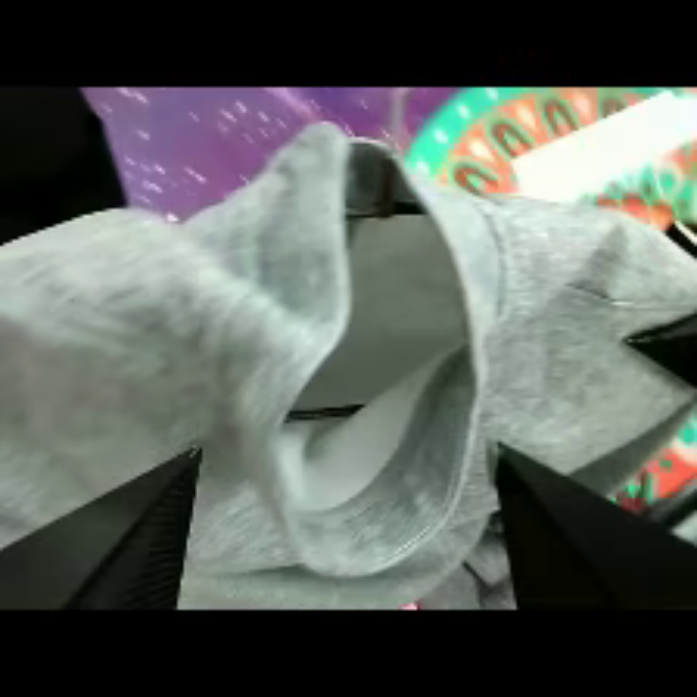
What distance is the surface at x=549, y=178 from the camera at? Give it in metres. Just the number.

0.745

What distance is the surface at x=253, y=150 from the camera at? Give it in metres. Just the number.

0.678

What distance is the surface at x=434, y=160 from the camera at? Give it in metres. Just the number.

0.727

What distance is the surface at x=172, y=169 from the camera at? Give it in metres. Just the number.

0.652

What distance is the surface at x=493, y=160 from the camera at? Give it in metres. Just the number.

0.743

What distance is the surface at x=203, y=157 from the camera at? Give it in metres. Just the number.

0.664

